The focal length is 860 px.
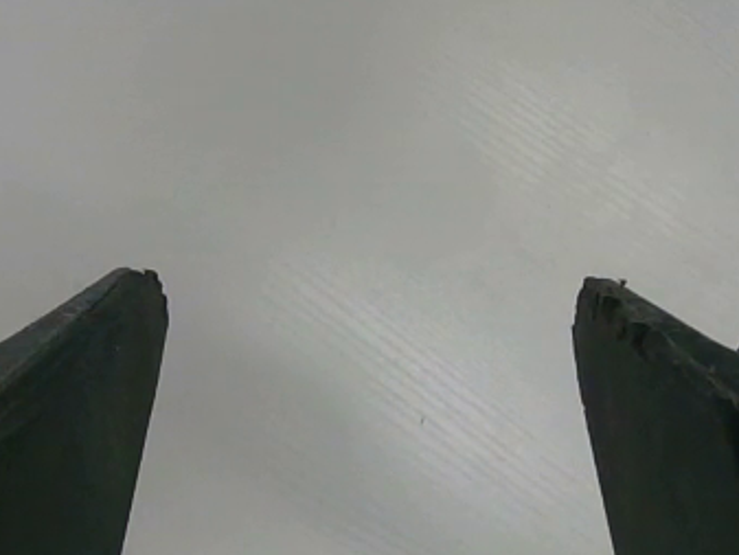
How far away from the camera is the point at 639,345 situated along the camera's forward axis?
0.374 ft

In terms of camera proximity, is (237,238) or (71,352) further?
(237,238)

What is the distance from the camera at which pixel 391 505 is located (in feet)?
1.161

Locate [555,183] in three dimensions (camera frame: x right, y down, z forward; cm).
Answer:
(8.1, -4.1, 37.3)

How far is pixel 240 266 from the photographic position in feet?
1.165

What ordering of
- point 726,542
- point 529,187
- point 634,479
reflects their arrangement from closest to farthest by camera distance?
point 726,542
point 634,479
point 529,187

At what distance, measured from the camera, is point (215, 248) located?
13.96 inches

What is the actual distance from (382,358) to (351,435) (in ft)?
0.107

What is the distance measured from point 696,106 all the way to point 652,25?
0.042m

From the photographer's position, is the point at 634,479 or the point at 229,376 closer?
the point at 634,479

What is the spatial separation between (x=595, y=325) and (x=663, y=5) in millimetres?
300

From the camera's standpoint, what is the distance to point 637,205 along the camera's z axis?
376 mm

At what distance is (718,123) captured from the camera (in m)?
0.383

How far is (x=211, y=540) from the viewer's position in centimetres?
34.5

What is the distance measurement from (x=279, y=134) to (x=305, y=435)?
0.406 ft

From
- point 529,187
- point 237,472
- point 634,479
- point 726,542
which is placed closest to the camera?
point 726,542

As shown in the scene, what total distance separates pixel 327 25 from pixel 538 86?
9.7 cm

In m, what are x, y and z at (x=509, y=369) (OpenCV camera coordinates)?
(0.059, 0.038, 0.364)

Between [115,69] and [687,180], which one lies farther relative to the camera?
[687,180]

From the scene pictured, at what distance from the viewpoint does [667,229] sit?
1.235ft

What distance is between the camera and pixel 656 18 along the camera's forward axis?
0.384 m

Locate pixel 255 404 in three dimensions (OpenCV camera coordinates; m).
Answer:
(-0.045, 0.050, 0.351)

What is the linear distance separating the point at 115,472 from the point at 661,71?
13.02 inches
